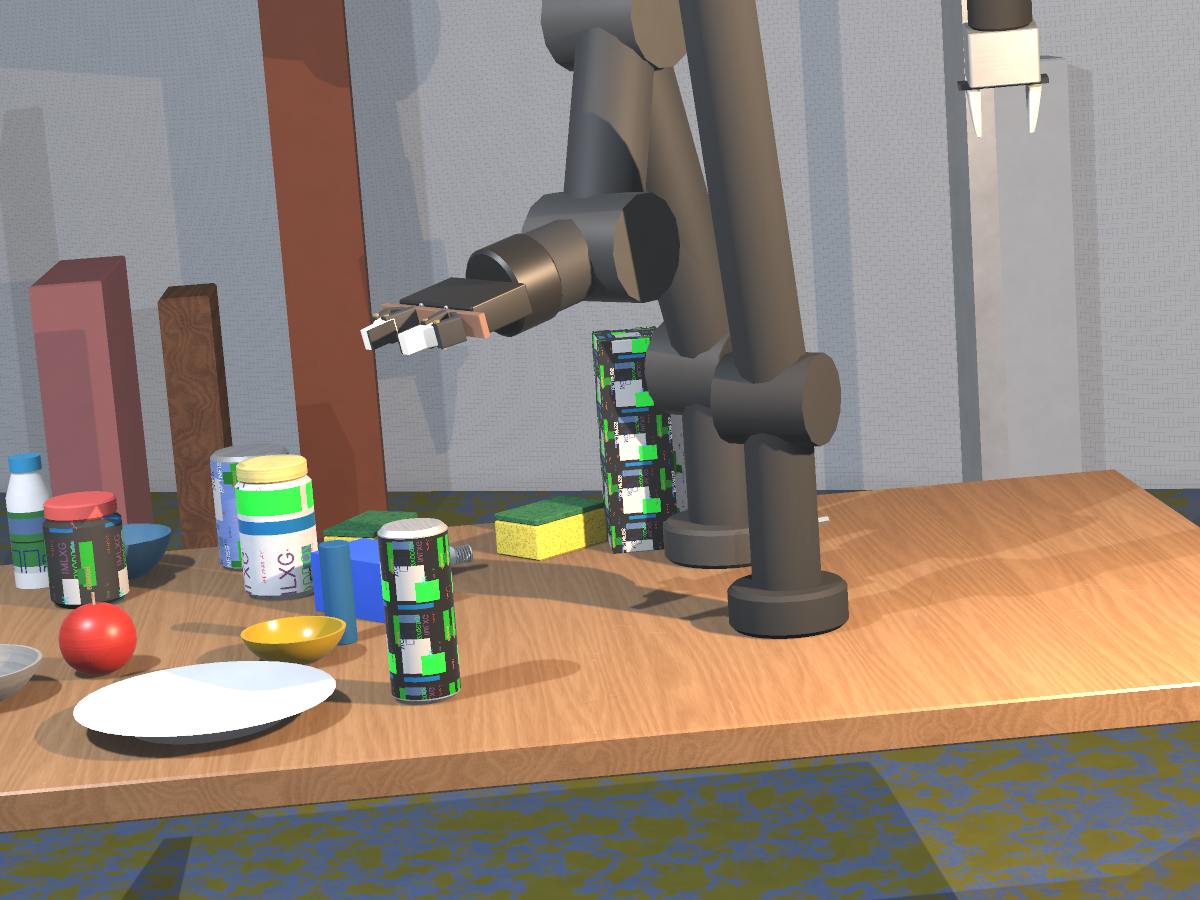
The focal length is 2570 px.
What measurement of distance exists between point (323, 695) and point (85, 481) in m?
3.187

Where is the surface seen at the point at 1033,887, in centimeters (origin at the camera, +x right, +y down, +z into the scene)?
(54.3, 54.8, 321.7)

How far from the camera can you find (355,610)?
7.235 feet

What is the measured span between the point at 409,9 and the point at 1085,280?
63.23 inches

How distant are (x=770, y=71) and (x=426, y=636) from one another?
3.726m

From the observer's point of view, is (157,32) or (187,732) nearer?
(187,732)

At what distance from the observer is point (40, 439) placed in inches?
244.98

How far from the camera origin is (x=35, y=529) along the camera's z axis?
7.854 feet

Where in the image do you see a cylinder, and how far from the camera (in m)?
[338,586], 2.111 m

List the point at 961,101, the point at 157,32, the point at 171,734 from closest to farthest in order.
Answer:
the point at 171,734, the point at 961,101, the point at 157,32

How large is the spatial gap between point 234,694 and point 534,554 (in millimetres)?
455

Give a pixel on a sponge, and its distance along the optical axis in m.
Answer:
(550, 527), 2.372 m

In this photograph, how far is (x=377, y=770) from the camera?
1.809 m

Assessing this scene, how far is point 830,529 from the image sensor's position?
7.913 feet

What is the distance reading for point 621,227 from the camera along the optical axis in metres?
2.029

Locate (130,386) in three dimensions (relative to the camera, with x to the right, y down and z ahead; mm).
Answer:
(-965, -130, 5274)

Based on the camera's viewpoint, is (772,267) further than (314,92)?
No

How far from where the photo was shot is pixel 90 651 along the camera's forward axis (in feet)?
6.738

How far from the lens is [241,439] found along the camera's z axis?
605.5 centimetres
